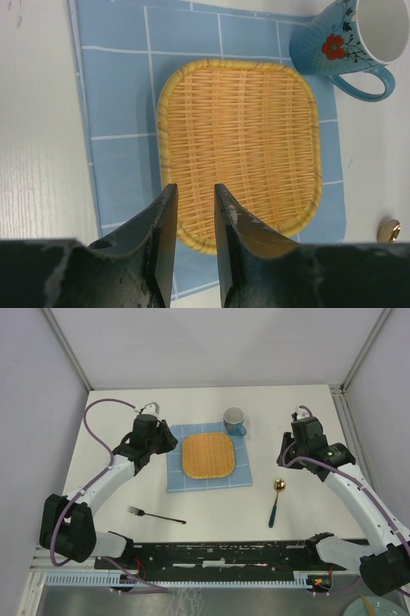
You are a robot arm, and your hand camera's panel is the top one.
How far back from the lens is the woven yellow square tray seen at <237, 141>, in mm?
About 310 millimetres.

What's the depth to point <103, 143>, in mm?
About 256 millimetres.

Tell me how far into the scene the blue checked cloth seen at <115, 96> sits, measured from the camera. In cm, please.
About 26.1 centimetres.

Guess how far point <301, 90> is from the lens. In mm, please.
About 331 millimetres.

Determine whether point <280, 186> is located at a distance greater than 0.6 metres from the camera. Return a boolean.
False

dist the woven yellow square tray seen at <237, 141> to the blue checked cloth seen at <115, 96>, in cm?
About 13.7 centimetres.

